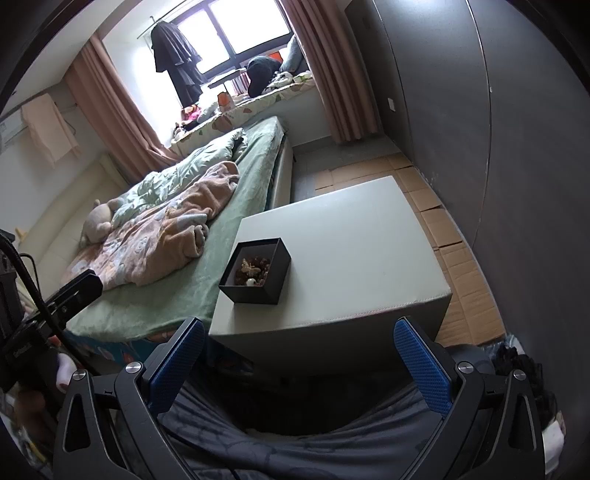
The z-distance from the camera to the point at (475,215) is twenty-six inches.
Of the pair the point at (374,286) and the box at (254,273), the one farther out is the box at (254,273).
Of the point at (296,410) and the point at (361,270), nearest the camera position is the point at (361,270).
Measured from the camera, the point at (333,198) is twenty-two inches away.
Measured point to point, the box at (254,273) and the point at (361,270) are eight inches apart.
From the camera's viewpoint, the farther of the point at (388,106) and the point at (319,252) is the point at (388,106).
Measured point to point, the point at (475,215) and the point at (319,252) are twenty-seven inches apart.
